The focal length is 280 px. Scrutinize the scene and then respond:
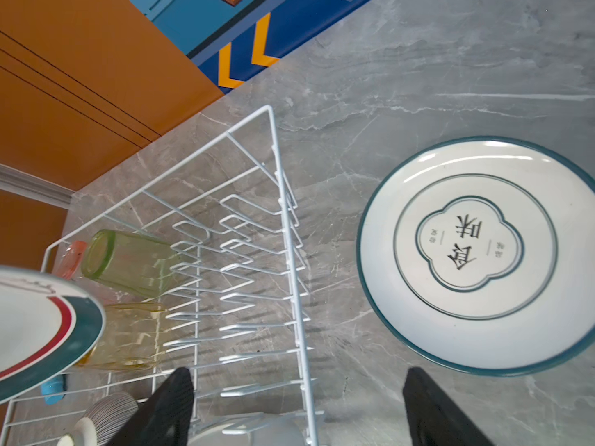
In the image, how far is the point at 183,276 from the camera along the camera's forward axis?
431mm

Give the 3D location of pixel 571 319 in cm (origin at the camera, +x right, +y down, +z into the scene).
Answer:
(18.0, 6.0, 17.7)

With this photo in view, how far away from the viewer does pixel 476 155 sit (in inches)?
9.45

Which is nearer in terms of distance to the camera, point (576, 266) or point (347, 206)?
point (576, 266)

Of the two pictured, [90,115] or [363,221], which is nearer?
[363,221]

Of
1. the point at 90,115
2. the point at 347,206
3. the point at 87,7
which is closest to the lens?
the point at 347,206

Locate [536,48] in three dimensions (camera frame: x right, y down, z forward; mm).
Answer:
(232, -159, 263)

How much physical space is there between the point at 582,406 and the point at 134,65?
693 mm

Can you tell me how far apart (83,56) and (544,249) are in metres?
0.680

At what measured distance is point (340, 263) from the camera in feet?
0.998

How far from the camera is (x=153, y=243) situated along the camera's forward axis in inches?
15.86

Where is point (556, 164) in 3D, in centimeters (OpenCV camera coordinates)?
(19.4, -4.0, 20.2)

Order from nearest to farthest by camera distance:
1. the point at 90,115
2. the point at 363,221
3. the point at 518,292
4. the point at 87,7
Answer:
the point at 518,292 → the point at 363,221 → the point at 87,7 → the point at 90,115

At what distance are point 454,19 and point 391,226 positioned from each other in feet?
0.829

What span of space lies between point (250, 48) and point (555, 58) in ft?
1.385

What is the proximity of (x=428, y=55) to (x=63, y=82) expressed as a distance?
623 mm

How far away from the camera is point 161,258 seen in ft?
1.317

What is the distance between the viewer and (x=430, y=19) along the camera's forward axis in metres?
0.337

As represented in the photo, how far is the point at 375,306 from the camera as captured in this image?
23.9cm

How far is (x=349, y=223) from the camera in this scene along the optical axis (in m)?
0.313

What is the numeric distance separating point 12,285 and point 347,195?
29.0cm

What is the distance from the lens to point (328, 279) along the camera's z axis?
30.6 cm

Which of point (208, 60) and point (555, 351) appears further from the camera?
point (208, 60)
